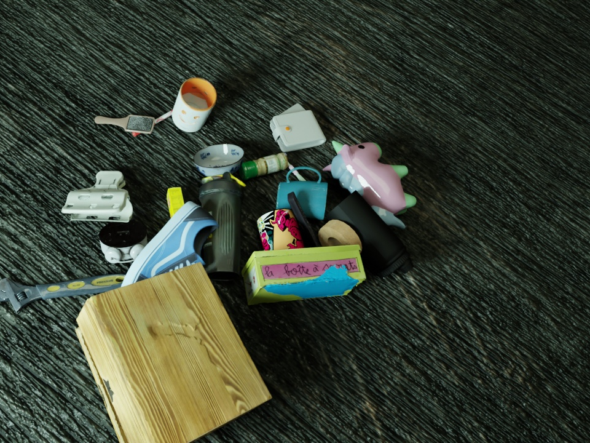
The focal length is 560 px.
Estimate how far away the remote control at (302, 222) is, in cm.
118.4
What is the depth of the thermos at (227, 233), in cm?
116.3
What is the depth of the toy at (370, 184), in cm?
125.7
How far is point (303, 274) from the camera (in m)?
1.083
